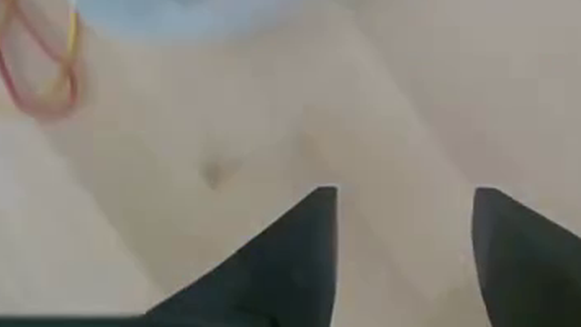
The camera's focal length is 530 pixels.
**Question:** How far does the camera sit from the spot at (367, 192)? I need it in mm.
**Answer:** 236

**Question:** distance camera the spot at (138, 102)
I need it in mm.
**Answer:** 241

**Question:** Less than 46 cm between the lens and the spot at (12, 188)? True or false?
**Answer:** True

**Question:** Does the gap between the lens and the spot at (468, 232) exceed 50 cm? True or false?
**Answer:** False

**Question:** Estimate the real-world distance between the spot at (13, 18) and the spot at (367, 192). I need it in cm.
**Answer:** 17.2

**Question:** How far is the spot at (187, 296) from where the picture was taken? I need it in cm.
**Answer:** 6.7

